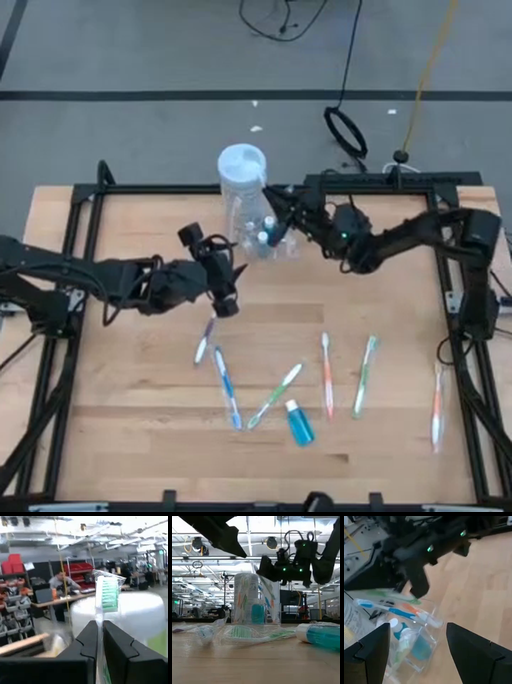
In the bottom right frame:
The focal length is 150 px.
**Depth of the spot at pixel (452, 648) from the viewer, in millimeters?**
Roughly 99 millimeters from the viewpoint.

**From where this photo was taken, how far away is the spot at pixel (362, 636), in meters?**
Maybe 0.256 meters.

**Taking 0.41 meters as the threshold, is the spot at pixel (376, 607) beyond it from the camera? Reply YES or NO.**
NO

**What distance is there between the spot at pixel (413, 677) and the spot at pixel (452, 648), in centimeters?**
Close to 24.8 centimeters.

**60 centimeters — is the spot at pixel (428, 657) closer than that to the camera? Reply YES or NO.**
YES

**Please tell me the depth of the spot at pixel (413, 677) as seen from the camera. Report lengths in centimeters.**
Estimated at 30.7 centimeters.

